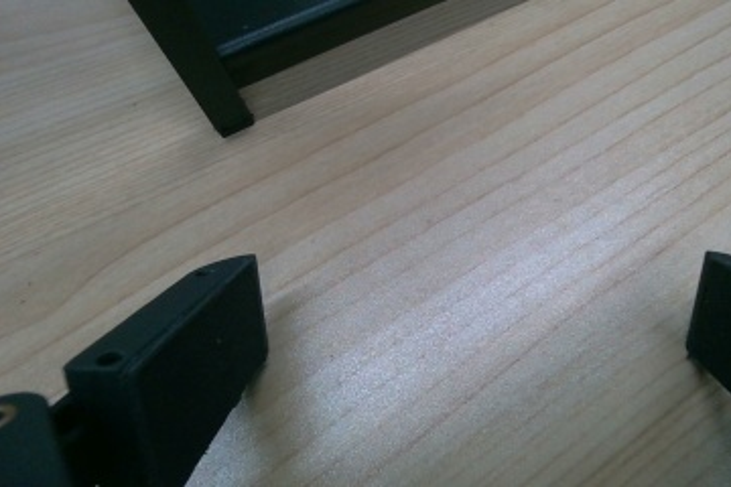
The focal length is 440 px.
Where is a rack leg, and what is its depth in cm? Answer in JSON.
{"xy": [200, 78], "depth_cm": 10.5}
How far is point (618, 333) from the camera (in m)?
0.097
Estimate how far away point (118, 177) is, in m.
0.116
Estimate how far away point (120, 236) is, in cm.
10.8
